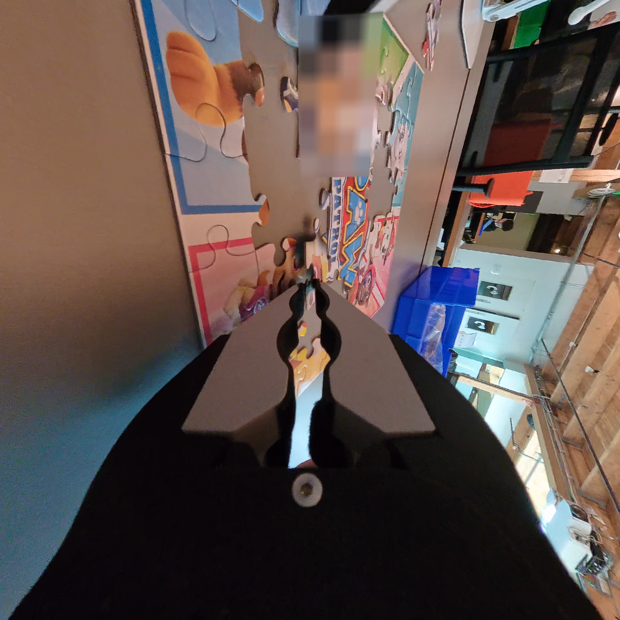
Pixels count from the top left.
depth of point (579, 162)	98 cm.
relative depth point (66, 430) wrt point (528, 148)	-101 cm.
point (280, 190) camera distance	12 cm.
